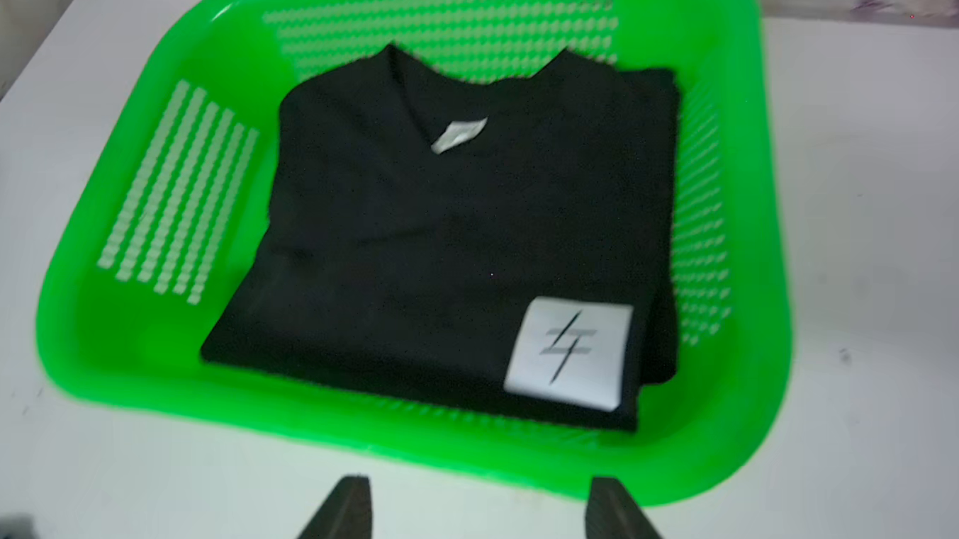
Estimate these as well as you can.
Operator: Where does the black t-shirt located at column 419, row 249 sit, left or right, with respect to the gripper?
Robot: left
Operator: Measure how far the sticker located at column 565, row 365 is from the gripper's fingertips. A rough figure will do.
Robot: approx. 12 centimeters
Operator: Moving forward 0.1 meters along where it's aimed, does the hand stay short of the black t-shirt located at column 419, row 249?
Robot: yes
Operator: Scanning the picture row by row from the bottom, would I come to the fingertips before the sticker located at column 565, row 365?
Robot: yes
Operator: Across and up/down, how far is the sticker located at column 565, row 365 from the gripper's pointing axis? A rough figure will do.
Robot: 4 centimeters to the right, then 5 centimeters down
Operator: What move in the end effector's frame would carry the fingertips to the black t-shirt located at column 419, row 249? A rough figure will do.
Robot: 3 centimeters to the left, then 5 centimeters down, then 20 centimeters forward
